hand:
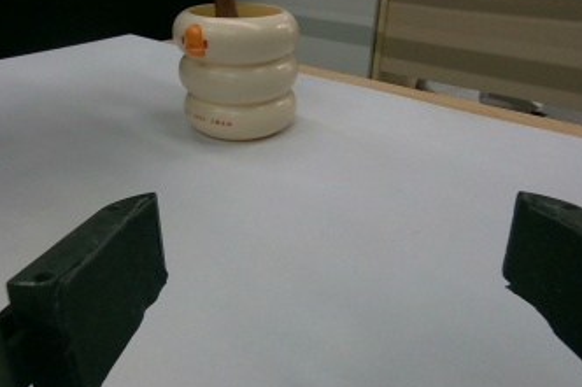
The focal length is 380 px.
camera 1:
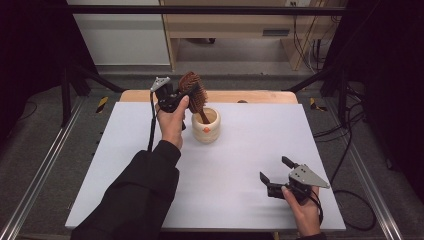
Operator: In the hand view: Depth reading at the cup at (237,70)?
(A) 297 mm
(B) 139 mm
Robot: (A)
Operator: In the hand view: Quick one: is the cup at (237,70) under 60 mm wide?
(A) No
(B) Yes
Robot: (A)
